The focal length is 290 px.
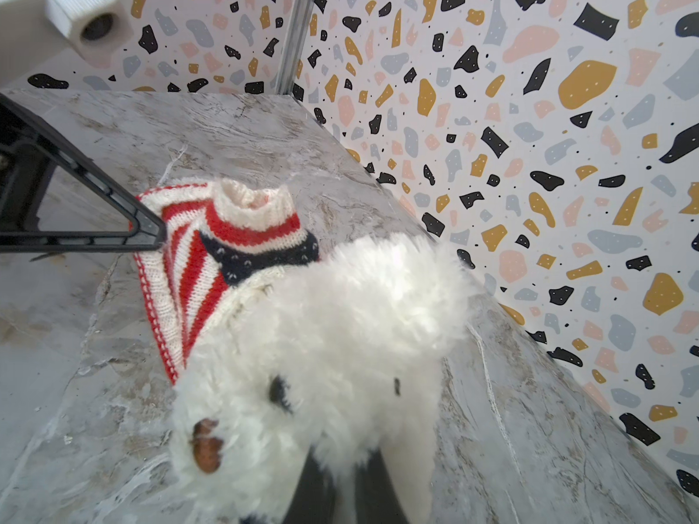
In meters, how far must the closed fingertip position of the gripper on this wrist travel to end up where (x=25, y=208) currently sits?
0.18

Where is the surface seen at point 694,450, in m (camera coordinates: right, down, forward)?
(0.561, 0.287, 0.495)

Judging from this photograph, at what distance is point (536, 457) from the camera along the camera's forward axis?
1.344 ft

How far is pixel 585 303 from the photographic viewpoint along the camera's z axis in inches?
20.87

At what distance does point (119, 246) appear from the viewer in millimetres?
153

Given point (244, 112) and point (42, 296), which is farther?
point (244, 112)

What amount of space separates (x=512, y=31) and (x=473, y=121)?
131 mm

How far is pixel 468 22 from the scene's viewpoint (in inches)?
20.06

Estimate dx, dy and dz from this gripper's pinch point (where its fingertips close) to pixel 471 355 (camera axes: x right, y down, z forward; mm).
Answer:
(196, 89, 380)

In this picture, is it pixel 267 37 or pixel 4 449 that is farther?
pixel 267 37

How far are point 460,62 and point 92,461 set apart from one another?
70.1 centimetres

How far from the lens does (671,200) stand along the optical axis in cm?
42.8

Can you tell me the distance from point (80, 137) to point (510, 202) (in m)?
0.70

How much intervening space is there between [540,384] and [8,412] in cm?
65.1

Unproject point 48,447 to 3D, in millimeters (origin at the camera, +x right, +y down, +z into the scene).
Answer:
(-232, 134, 224)

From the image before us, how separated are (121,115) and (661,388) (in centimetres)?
97.6

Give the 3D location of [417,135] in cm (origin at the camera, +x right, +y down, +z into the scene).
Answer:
(14.3, -25.2, 62.6)

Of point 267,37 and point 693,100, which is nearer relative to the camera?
point 693,100

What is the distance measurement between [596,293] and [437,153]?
1.213 ft

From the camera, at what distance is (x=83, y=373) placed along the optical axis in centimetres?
25.8

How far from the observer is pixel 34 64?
14.3 cm

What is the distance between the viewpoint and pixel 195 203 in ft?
0.55

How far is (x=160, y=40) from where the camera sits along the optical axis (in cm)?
55.1

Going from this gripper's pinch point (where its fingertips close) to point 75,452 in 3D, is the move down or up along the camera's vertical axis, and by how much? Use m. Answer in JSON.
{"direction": "down", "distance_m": 0.090}

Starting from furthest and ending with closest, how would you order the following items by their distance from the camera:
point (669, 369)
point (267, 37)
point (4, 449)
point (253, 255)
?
point (267, 37), point (669, 369), point (4, 449), point (253, 255)

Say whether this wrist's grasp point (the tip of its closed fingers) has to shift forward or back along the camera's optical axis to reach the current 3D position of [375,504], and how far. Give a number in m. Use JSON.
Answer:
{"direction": "back", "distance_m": 0.034}

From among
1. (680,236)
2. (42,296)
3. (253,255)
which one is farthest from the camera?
(680,236)
